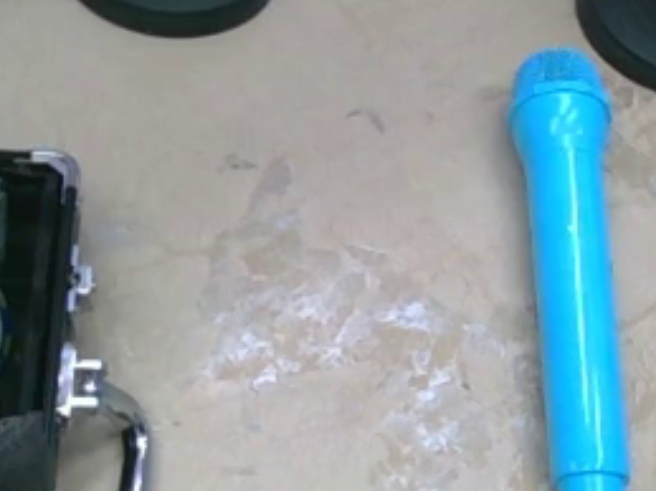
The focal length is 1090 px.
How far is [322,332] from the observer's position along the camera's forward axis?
0.459m

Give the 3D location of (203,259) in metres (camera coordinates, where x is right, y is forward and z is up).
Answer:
(-0.051, 0.471, -0.006)

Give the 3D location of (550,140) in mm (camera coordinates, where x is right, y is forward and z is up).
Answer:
(102, 490, 48)

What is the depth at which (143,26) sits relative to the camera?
0.536 metres

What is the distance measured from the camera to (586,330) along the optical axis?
442 mm

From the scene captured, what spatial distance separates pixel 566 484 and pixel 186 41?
28.0cm

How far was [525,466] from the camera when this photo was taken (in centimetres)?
43.7

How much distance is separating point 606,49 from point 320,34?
0.154m

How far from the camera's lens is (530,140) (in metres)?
0.498

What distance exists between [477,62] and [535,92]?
0.237ft

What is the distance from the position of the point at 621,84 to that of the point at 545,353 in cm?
19.2

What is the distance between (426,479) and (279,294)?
10.1 cm

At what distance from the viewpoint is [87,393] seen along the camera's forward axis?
39.3cm

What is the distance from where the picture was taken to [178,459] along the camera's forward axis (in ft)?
1.374

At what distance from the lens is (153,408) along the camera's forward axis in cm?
42.9

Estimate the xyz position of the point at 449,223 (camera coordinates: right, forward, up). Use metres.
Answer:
(0.057, 0.502, 0.010)

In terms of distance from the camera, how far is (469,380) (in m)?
0.456

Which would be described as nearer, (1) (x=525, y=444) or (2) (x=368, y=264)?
(1) (x=525, y=444)

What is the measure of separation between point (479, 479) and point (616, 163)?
0.631ft
